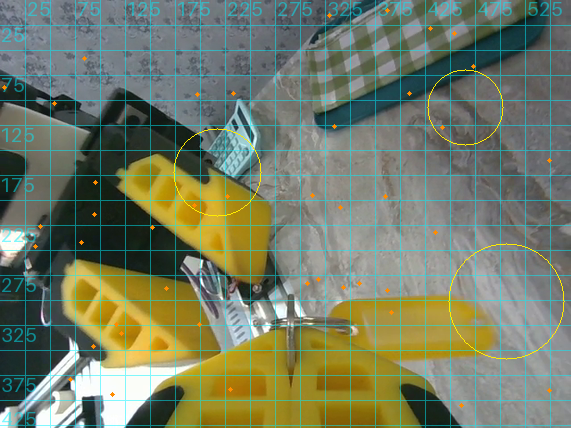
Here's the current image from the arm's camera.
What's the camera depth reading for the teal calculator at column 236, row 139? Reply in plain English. That's 0.635 m.
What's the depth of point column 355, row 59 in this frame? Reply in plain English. 0.545 m, roughly.
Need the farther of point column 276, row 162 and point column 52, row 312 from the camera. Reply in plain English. My answer is point column 276, row 162.
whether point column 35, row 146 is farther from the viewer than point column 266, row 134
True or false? false
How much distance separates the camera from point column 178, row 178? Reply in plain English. Point column 178, row 178 sits about 0.124 m away.
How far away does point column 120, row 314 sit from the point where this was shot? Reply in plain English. It's roughly 0.123 m from the lens.
